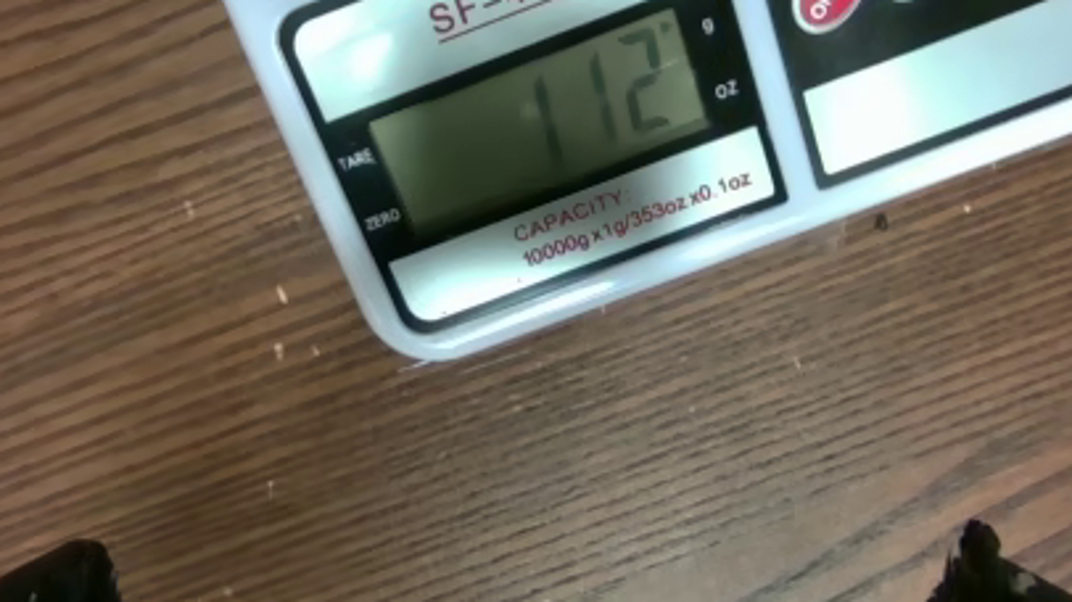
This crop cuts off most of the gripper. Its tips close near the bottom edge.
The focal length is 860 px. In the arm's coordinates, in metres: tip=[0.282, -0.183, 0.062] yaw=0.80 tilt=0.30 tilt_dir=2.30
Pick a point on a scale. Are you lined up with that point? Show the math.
Scale: at (637, 35)
Spot straight below the gripper: (532, 409)
Offset right in the image ≈ 0.015 m
Offset up in the image ≈ 0.068 m
Image right, in the arm's axes = (cos(yaw), sin(yaw)) = (cos(0.80), sin(0.80)) = (0.697, 0.717)
Image up, in the arm's axes = (-sin(yaw), cos(yaw)) = (-0.717, 0.697)
Move = offset right × image right + offset up × image up = 0.015 × (0.697, 0.717) + 0.068 × (-0.717, 0.697) = (-0.038, 0.058) m
Goal = tip + move = (0.282, -0.183) + (-0.038, 0.058) = (0.244, -0.125) m
Length of the move = √((-0.038)² + 0.058²) = 0.069 m
Lined up (within 0.02 m)? 0.069 ≥ 0.02, so no
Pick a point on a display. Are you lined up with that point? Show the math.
Display: at (521, 133)
Spot straight below the gripper: (532, 409)
Offset right in the image ≈ -0.002 m
Offset up in the image ≈ 0.052 m
Image right, in the arm's axes = (cos(yaw), sin(yaw)) = (cos(0.80), sin(0.80)) = (0.697, 0.717)
Image up, in the arm's axes = (-sin(yaw), cos(yaw)) = (-0.717, 0.697)
Move = offset right × image right + offset up × image up = -0.002 × (0.697, 0.717) + 0.052 × (-0.717, 0.697) = (-0.039, 0.035) m
Goal = tip + move = (0.282, -0.183) + (-0.039, 0.035) = (0.243, -0.148) m
Length of the move = √((-0.039)² + 0.035²) = 0.052 m
Lined up (within 0.02 m)? 0.052 ≥ 0.02, so no
